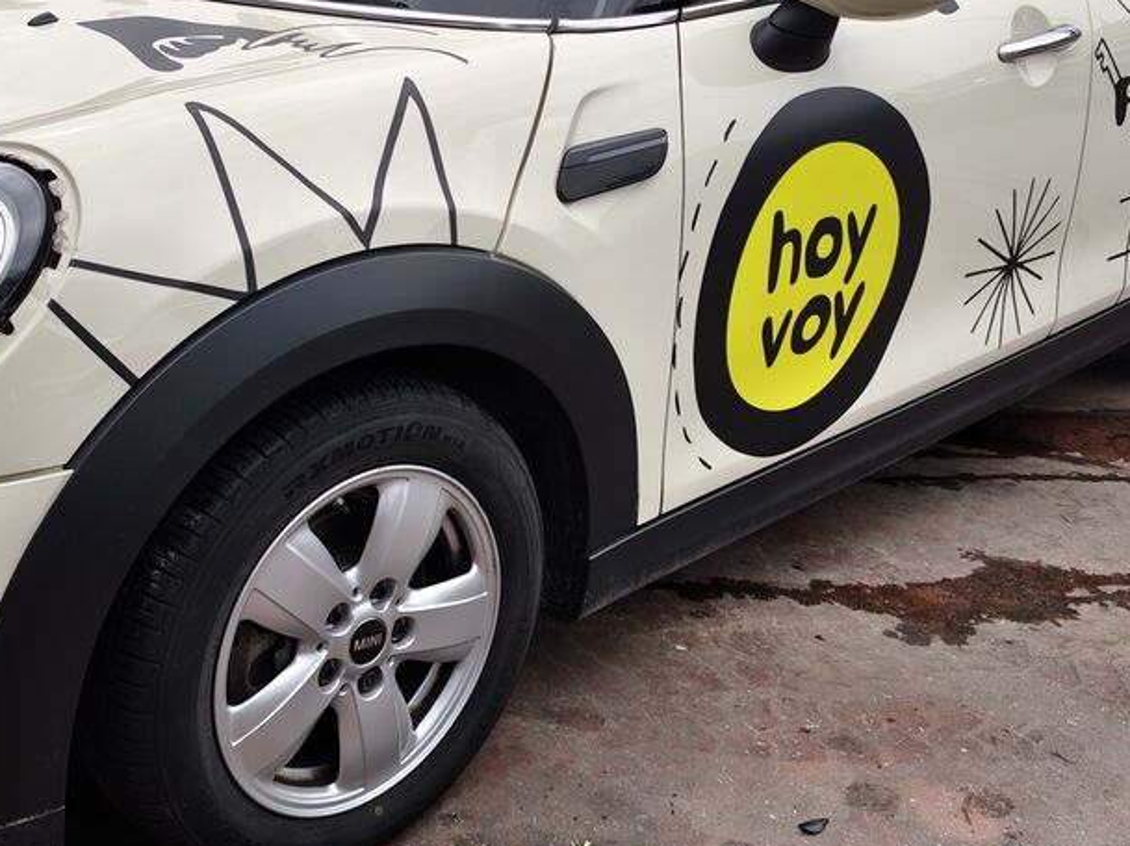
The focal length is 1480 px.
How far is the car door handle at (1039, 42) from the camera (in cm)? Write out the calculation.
Edges: (997, 55), (1082, 33)
Actual span ~ 13.7 cm
Span in pixels = sqrt((1082 - 997)**2 + (55 - 33)**2) = 88 px
Depth = focal length * actual span / span in pixels = 1480 * 13.7 / 88 = 230.4 cm
